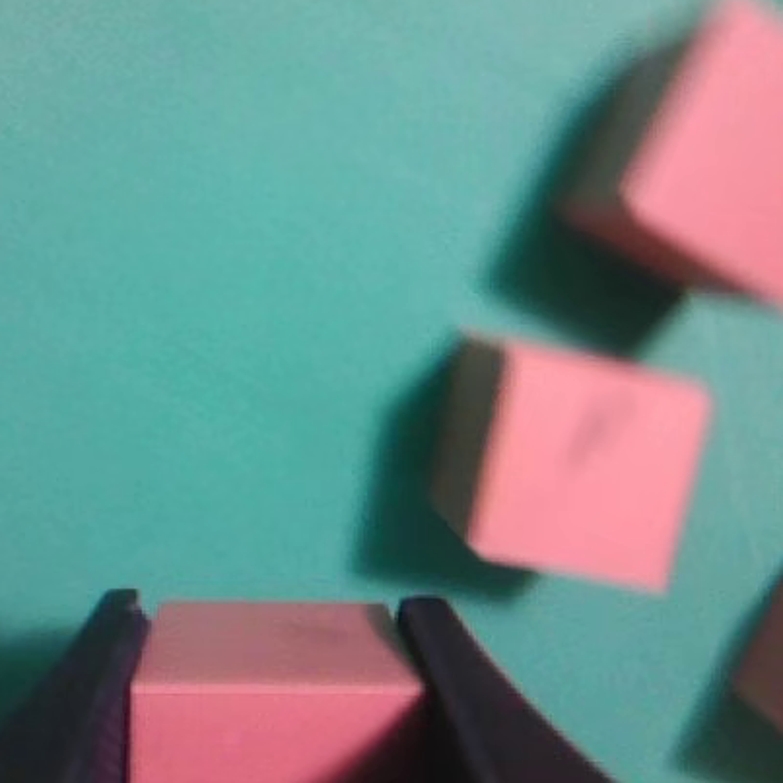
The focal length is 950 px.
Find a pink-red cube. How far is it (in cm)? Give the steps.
Pixel: (276, 710)
Endpoints: (131, 743), (416, 743)
Size in pixels = 416 - 131 = 285 px
Real size ≈ 2.8 cm
Depth = focal length * real size / size in pixels = 950 * 2.8 / 285 = 9.3 cm
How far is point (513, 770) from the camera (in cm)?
7.6
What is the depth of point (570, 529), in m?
0.136
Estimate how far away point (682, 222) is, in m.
0.129
